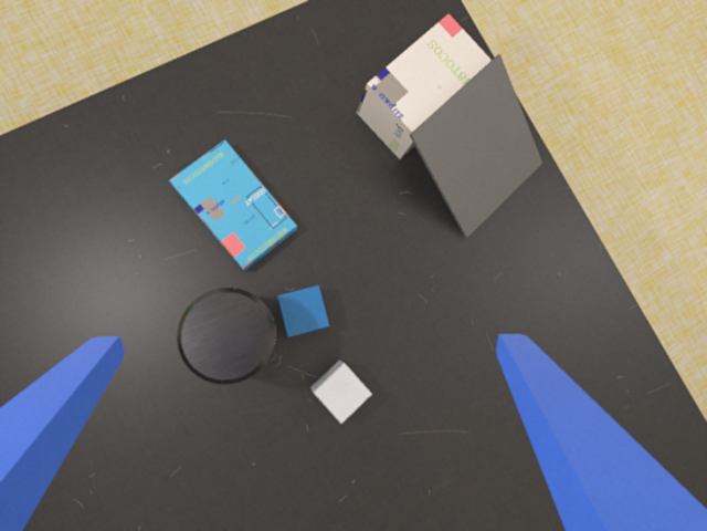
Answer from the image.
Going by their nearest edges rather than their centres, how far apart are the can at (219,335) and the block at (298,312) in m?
0.008 metres
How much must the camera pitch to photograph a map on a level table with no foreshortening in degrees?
11°
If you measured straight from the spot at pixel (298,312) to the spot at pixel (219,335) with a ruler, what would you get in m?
0.097 metres
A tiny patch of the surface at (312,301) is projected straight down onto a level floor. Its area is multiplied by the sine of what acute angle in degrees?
90°
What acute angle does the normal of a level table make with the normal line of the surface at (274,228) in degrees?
0°
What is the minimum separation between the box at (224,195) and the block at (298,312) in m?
0.041 metres
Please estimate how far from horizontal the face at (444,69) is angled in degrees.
0°
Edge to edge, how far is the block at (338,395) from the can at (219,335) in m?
0.052 metres
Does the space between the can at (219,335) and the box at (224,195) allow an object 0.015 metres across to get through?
Yes
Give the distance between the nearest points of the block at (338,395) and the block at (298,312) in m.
0.037 metres
